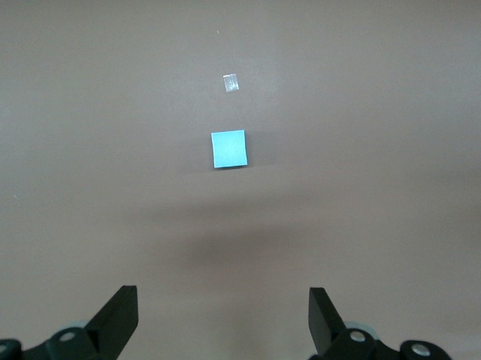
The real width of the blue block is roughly 6.1 centimetres.
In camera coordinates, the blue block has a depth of 54.9 centimetres.
